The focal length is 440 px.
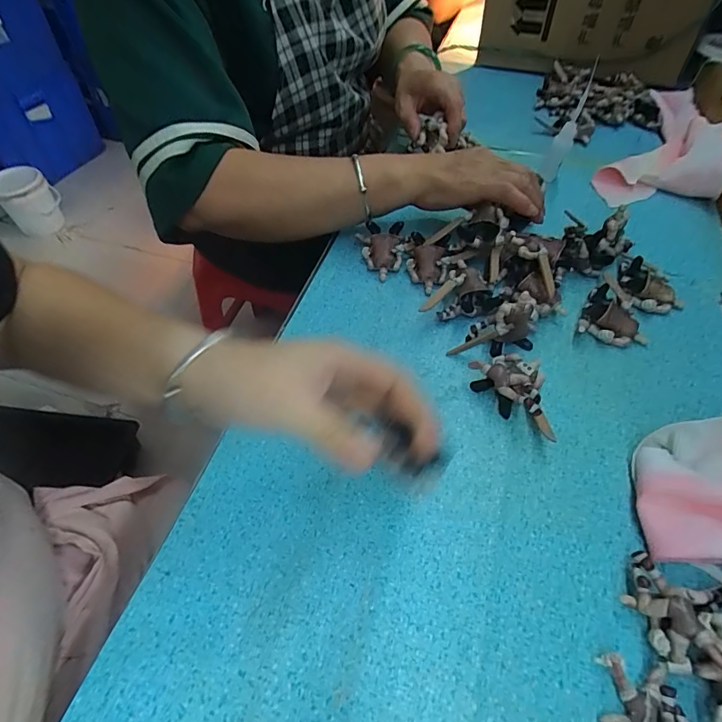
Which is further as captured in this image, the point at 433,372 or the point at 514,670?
the point at 433,372

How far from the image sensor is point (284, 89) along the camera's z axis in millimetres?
491

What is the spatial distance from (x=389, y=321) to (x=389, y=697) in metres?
0.28

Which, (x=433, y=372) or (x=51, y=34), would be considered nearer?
(x=433, y=372)

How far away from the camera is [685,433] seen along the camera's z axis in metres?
0.30

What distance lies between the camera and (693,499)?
28.2cm

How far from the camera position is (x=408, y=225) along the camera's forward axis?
512 mm

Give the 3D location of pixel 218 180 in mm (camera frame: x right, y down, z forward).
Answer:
(-136, -172, 418)

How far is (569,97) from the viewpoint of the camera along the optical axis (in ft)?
2.01

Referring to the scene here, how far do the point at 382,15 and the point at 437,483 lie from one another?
0.55 meters

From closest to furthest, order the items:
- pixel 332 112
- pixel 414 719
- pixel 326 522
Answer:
pixel 414 719 → pixel 326 522 → pixel 332 112

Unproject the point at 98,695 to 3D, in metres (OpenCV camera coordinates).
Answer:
(-0.146, 0.186, 0.243)

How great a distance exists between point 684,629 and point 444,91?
19.63 inches

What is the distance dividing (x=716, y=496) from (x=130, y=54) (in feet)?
1.81

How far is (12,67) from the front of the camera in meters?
1.35

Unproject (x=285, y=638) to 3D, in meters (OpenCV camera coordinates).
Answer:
(-0.044, 0.163, 0.258)

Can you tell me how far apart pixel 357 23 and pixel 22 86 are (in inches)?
57.77

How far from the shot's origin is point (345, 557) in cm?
28.5

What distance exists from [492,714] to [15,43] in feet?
6.41

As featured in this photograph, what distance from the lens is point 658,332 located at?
398 mm

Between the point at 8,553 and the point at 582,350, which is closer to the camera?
the point at 8,553

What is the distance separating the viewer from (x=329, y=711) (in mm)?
239

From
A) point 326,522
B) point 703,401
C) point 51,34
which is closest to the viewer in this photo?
point 326,522
